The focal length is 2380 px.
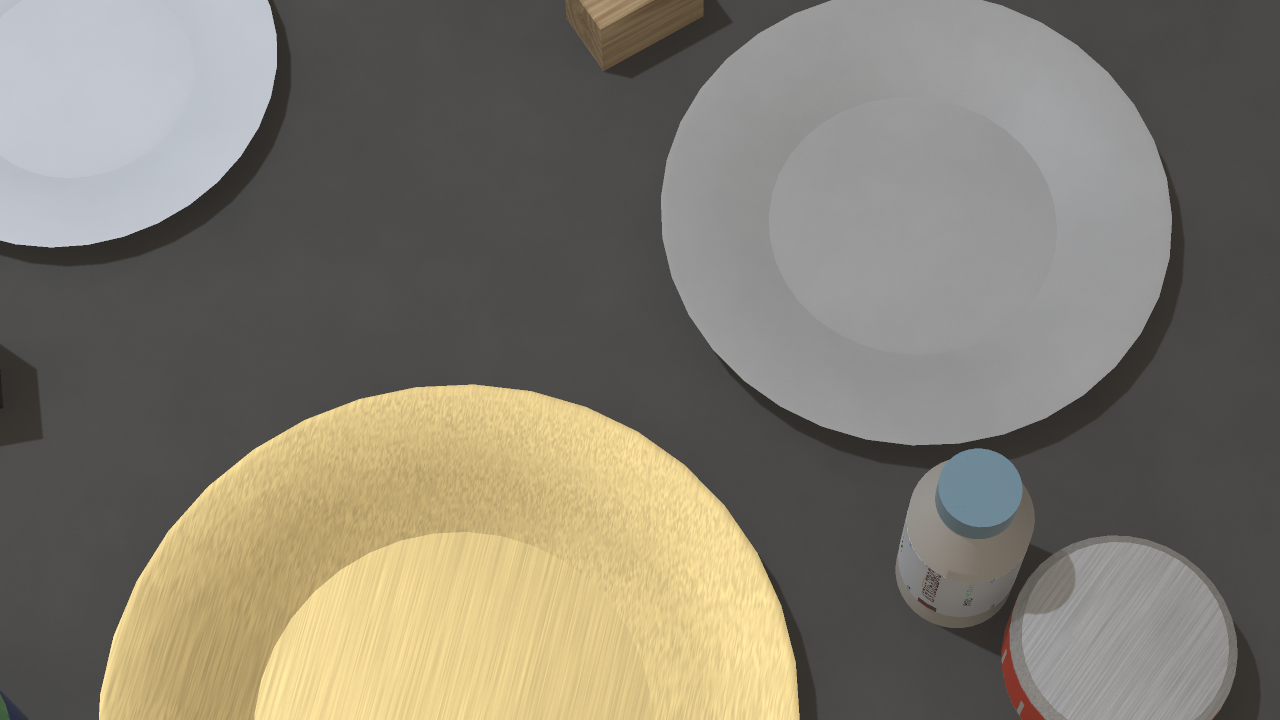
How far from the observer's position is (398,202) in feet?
3.31

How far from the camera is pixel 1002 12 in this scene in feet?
3.34

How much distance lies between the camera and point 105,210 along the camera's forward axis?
1.00m

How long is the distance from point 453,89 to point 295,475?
19.3 centimetres

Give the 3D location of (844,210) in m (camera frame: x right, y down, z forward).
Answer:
(0.086, -0.063, 0.998)

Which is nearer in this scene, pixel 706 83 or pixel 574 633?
pixel 574 633

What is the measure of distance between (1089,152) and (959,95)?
6.1cm

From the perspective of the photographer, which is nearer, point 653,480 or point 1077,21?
point 653,480

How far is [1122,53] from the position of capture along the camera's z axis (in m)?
1.03

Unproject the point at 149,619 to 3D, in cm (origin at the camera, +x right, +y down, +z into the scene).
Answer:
(-18.9, 10.0, 91.8)

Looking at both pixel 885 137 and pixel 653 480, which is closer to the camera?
pixel 653 480

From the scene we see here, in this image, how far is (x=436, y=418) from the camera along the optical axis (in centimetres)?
94.9

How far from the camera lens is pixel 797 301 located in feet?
3.22

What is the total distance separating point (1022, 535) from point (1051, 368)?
0.364 ft

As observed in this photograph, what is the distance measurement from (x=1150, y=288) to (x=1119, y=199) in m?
0.04

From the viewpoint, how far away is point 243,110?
101.3 cm

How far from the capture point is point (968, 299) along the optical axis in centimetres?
98.0
